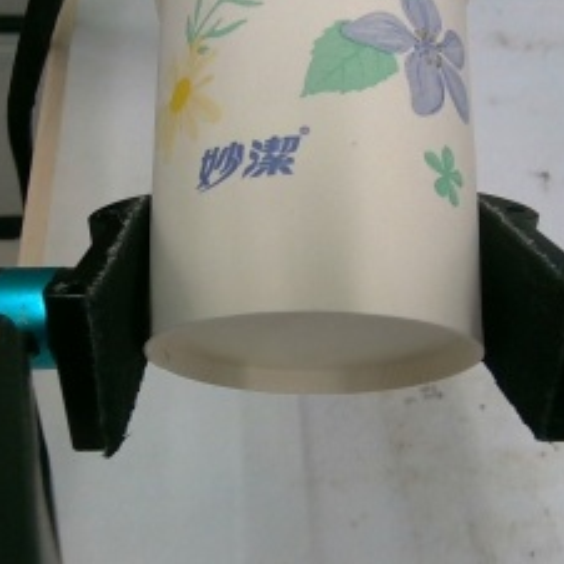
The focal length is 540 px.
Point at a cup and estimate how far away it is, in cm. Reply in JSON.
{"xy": [318, 300], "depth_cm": 7.2}
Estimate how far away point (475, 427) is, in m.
0.214
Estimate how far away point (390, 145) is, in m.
0.078
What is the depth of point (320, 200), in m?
0.075
